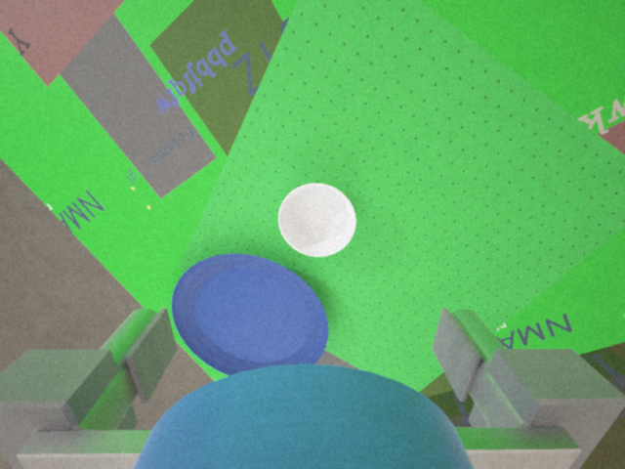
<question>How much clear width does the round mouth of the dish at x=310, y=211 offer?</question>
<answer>6 cm</answer>
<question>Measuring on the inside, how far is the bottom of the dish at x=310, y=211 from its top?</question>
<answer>2 cm</answer>
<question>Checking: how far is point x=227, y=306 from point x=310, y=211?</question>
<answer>14 cm</answer>
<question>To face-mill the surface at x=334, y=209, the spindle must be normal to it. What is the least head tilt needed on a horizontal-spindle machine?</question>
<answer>90 degrees</answer>
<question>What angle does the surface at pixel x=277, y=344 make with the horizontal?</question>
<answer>0 degrees</answer>
